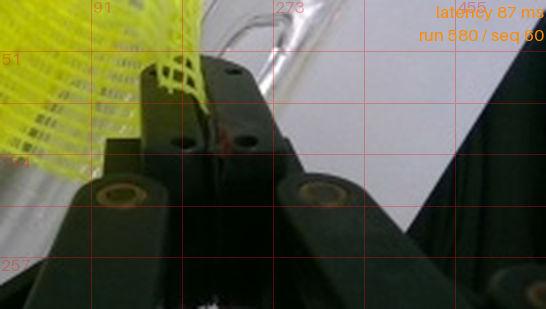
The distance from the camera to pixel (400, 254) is 7 centimetres.
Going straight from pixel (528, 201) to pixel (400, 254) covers 27 centimetres.
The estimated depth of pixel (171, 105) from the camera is 10 centimetres.
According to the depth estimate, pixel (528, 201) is 32 centimetres from the camera.
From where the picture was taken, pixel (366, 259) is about 7 centimetres away.
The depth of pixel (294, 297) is 8 centimetres.
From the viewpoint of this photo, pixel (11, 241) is 16 centimetres away.
